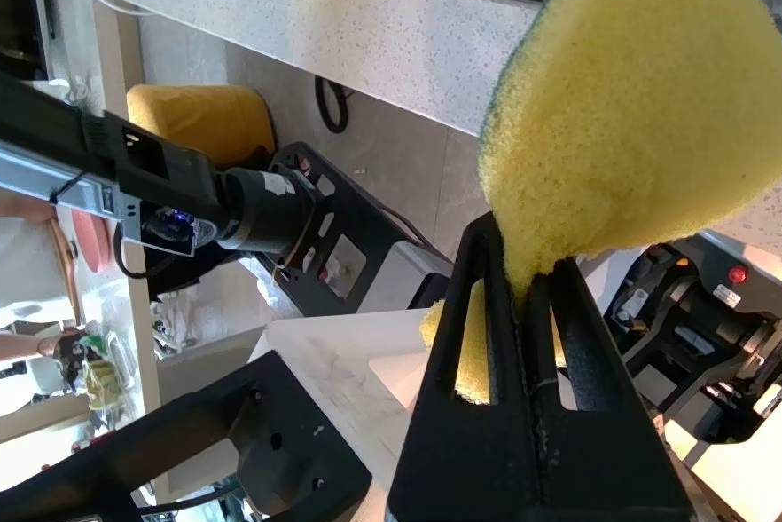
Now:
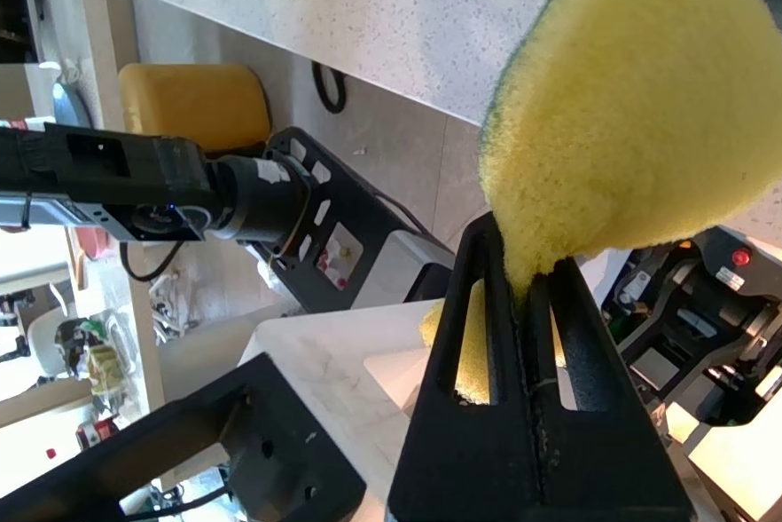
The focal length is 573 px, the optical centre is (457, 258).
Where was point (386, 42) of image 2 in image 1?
[391, 58]
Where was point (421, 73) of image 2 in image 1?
[425, 88]
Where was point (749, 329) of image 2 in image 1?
[746, 347]
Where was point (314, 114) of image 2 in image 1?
[316, 134]
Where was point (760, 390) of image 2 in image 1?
[758, 407]
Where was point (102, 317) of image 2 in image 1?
[101, 332]
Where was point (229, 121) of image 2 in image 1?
[232, 139]
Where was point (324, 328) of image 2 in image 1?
[330, 329]
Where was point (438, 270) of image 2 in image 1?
[439, 280]
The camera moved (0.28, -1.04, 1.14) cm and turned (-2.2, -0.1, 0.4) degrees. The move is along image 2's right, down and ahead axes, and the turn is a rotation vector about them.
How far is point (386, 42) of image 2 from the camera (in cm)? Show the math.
In image 1: (391, 58)
Lens distortion: small
Without the rotation = (391, 58) rotated by (2.2, 0.1, -0.4) degrees = (390, 33)
Disparity in y = 33 − 42 = -9 px, too small to triangulate
Estimated depth ≈ 47.1 cm
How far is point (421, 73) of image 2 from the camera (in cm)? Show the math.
In image 1: (425, 88)
Lens distortion: small
Without the rotation = (425, 88) rotated by (2.2, 0.1, -0.4) degrees = (424, 64)
Disparity in y = 64 − 73 = -9 px, too small to triangulate
Estimated depth ≈ 45.1 cm
